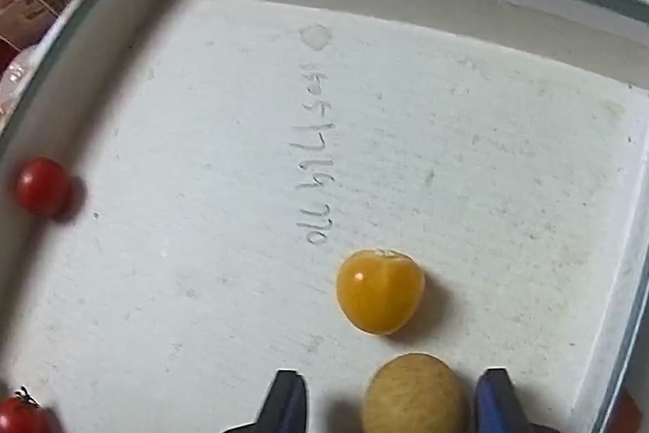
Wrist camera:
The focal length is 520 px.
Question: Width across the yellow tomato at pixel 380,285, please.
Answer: 0.021 meters

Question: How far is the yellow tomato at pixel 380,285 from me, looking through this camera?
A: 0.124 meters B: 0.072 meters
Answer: A

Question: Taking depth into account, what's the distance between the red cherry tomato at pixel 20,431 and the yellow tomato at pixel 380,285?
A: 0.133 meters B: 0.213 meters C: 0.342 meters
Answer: A

